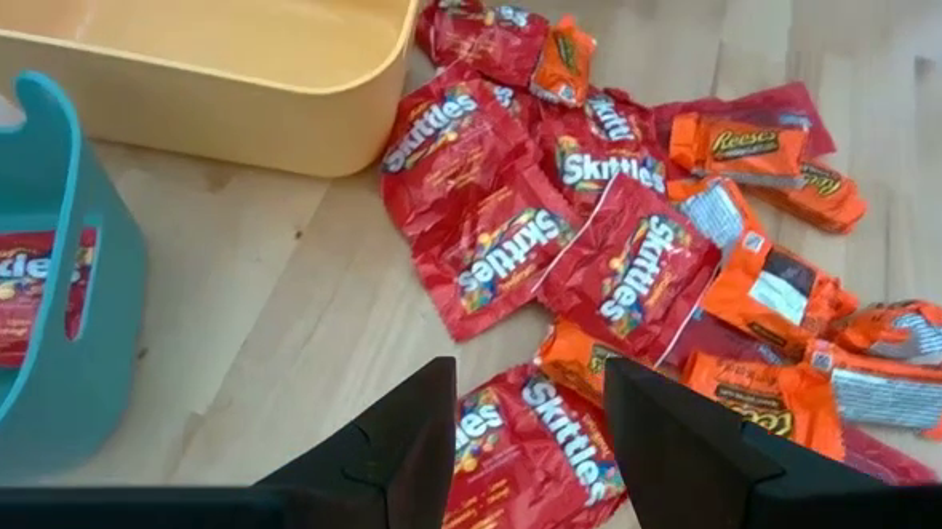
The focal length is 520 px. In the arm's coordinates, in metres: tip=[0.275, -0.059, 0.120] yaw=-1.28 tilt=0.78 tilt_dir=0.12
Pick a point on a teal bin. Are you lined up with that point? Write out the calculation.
Teal bin: pixel (50, 405)
Spot straight below the gripper: (473, 450)
Offset right in the picture ≈ -0.135 m
Offset up in the picture ≈ 0.005 m
Picture right, in the arm's axes = (cos(yaw), sin(yaw)) = (cos(-1.28), sin(-1.28)) = (0.287, -0.958)
Picture up, in the arm's axes = (-sin(yaw), cos(yaw)) = (0.958, 0.287)
Move = offset right * picture right + offset up * picture up = -0.135 * (0.287, -0.958) + 0.005 * (0.958, 0.287) = (-0.034, 0.131) m
Goal = tip + move = (0.275, -0.059) + (-0.034, 0.131) = (0.241, 0.072) m
Distance to move = sqrt((-0.034)^2 + 0.131^2) = 0.135 m
Lined up (within 0.02 m)? 0.135 >= 0.02, so no
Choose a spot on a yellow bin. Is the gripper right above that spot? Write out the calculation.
Yellow bin: pixel (256, 82)
Spot straight below the gripper: (473, 450)
Offset right in the picture ≈ -0.090 m
Offset up in the picture ≈ 0.120 m
Picture right, in the arm's axes = (cos(yaw), sin(yaw)) = (cos(-1.28), sin(-1.28)) = (0.287, -0.958)
Picture up, in the arm's axes = (-sin(yaw), cos(yaw)) = (0.958, 0.287)
Move = offset right * picture right + offset up * picture up = -0.090 * (0.287, -0.958) + 0.120 * (0.958, 0.287) = (0.089, 0.121) m
Goal = tip + move = (0.275, -0.059) + (0.089, 0.121) = (0.364, 0.062) m
Distance to move = sqrt(0.089^2 + 0.121^2) = 0.150 m
Lined up (within 0.02 m)? 0.150 >= 0.02, so no
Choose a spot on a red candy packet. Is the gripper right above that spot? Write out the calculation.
Red candy packet: pixel (626, 280)
Spot straight below the gripper: (473, 450)
Offset right in the picture ≈ 0.070 m
Offset up in the picture ≈ 0.077 m
Picture right, in the arm's axes = (cos(yaw), sin(yaw)) = (cos(-1.28), sin(-1.28)) = (0.287, -0.958)
Picture up, in the arm's axes = (-sin(yaw), cos(yaw)) = (0.958, 0.287)
Move = offset right * picture right + offset up * picture up = 0.070 * (0.287, -0.958) + 0.077 * (0.958, 0.287) = (0.094, -0.045) m
Goal = tip + move = (0.275, -0.059) + (0.094, -0.045) = (0.369, -0.104) m
Distance to move = sqrt(0.094^2 + (-0.045)^2) = 0.104 m
Lined up (within 0.02 m)? 0.104 >= 0.02, so no
